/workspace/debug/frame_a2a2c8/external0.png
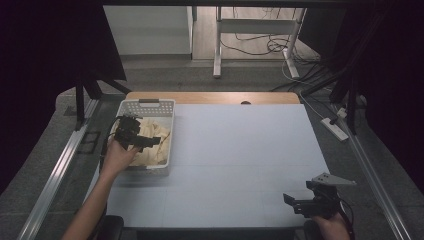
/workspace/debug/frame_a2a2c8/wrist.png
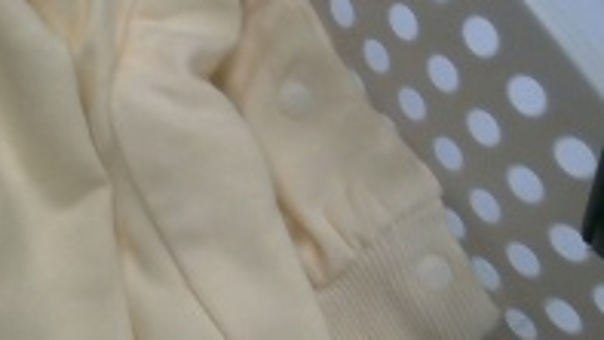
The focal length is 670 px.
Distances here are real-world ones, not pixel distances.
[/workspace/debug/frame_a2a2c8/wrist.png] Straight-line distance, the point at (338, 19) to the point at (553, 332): 0.092 meters.
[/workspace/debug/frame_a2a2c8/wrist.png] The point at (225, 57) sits 0.176 meters from the camera.
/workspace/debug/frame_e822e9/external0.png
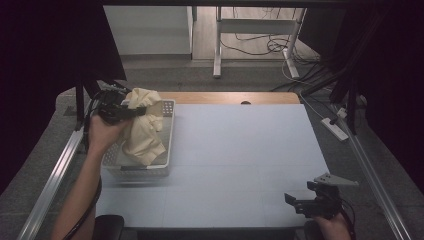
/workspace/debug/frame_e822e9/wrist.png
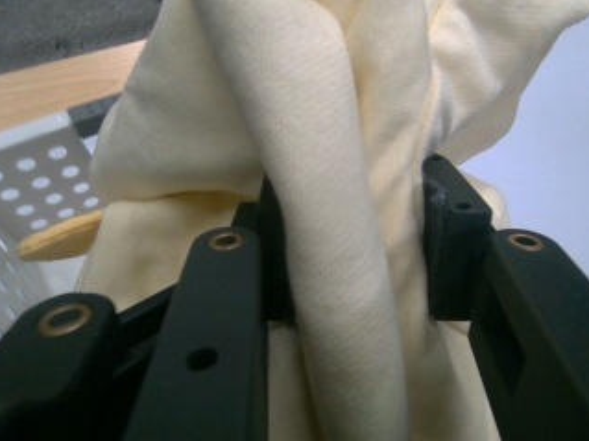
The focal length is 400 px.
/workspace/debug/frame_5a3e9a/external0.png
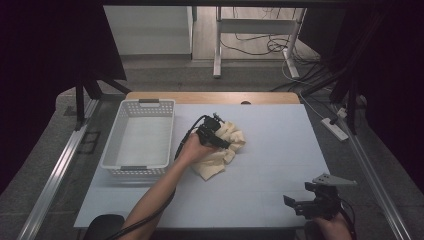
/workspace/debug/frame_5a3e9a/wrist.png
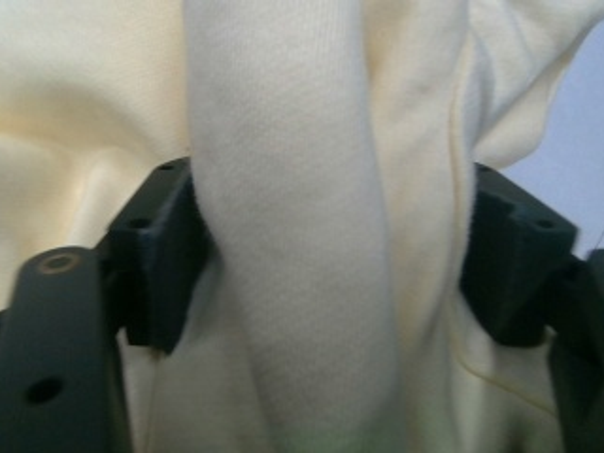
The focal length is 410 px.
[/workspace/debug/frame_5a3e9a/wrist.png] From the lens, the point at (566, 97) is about 0.157 meters away.
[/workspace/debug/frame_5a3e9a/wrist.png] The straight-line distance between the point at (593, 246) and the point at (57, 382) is 0.164 meters.
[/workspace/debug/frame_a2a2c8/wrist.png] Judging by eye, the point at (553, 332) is 0.166 meters from the camera.
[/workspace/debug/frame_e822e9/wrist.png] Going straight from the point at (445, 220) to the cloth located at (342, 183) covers 0.025 meters.
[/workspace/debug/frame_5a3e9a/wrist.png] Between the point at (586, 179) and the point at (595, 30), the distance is 0.066 meters.
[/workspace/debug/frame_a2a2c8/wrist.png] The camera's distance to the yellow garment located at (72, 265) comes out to 0.147 meters.
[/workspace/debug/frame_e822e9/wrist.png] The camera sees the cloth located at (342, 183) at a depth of 0.072 meters.
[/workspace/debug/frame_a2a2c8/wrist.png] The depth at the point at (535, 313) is 0.168 meters.
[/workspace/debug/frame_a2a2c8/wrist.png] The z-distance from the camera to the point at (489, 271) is 0.174 meters.
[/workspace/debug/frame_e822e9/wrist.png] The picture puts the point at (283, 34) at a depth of 0.070 meters.
